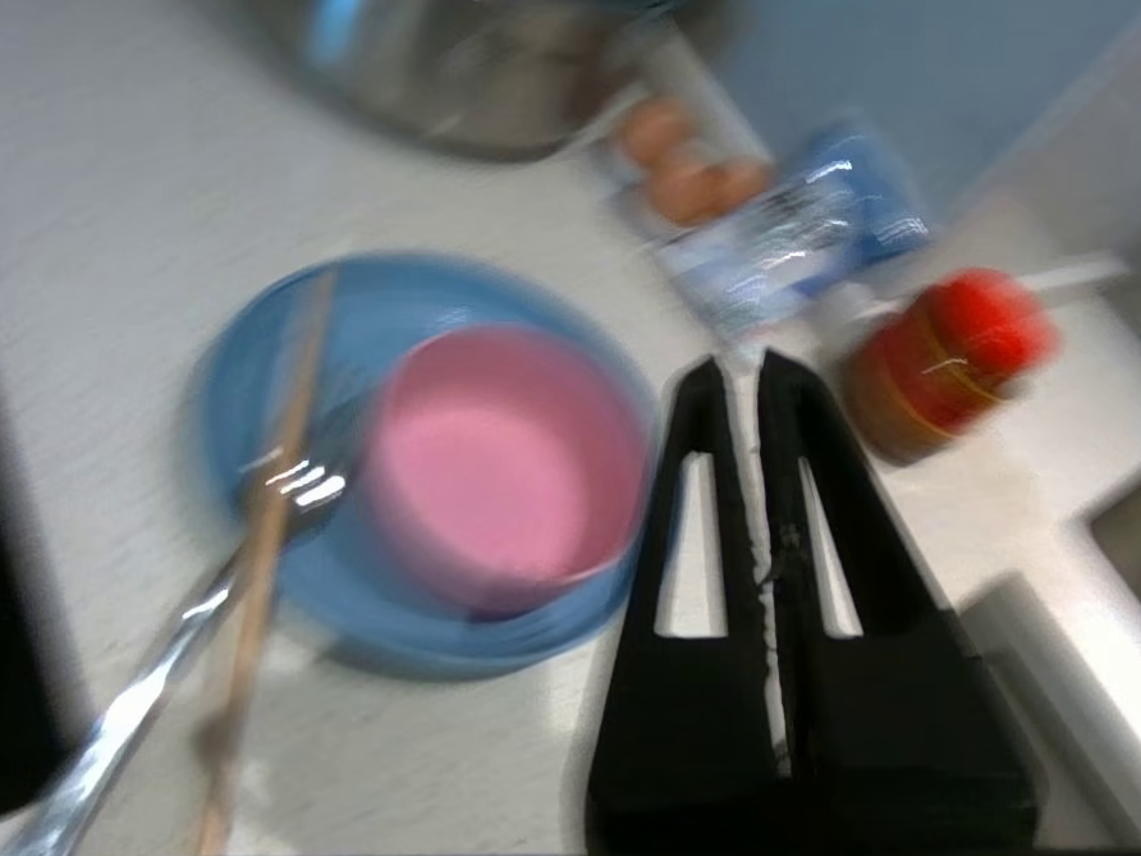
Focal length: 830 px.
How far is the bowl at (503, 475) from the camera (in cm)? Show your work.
Real size ~ 12.1 cm
Endpoints: (481, 613), (527, 329)
Apparent size = sqrt((527 - 481)**2 + (613 - 329)**2) = 288 px
Distance from the camera = focal length * real size / apparent size = 830 * 12.1 / 288 = 34.9 cm
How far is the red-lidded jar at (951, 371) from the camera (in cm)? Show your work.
Real size ~ 7.5 cm
Endpoints: (903, 312), (985, 413)
Apparent size = sqrt((985 - 903)**2 + (413 - 312)**2) = 130 px
Distance from the camera = focal length * real size / apparent size = 830 * 7.5 / 130 = 47.9 cm
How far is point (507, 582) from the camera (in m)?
0.301
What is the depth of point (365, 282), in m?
0.356
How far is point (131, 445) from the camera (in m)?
0.306
